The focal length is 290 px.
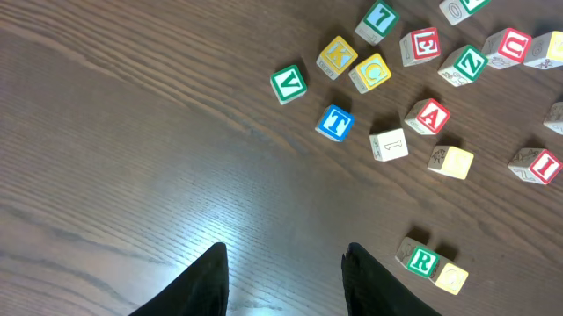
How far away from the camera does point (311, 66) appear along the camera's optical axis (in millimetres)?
328

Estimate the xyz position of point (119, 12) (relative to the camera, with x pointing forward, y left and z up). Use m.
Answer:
(0.317, 0.184, 0.164)

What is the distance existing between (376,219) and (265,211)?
13.5 centimetres

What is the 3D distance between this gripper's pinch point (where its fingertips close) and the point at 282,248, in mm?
259

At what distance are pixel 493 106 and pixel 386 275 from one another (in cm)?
36.1

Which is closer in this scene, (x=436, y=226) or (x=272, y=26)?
(x=272, y=26)

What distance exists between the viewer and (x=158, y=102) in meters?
0.33

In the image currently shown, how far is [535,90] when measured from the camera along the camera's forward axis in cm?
33.9

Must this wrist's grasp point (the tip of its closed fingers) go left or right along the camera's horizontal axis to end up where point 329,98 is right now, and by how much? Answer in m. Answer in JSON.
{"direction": "right", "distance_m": 0.054}

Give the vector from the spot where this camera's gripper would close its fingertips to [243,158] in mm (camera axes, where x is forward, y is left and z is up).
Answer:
(238, 46, 34)

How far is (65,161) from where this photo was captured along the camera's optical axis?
1.072 feet

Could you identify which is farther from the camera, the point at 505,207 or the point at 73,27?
the point at 505,207

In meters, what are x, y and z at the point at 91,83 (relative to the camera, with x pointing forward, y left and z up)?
(0.321, 0.218, 0.085)

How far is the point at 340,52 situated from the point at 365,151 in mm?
116

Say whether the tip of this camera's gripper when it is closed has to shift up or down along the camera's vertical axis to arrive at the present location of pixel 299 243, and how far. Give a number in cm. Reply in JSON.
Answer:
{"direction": "down", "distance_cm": 6.9}

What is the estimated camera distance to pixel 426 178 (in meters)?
0.34

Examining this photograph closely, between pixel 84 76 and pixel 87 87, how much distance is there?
1.2 cm

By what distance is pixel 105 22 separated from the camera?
0.32 metres

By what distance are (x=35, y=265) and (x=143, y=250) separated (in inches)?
5.06

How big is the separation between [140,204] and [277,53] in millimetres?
237

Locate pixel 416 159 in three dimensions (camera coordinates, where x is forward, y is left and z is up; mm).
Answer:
(340, -158, -1)

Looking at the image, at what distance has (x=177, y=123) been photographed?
1.075 ft

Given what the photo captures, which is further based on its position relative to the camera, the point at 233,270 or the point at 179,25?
the point at 233,270

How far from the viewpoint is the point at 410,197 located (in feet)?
1.13

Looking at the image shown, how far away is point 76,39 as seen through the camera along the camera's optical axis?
318mm
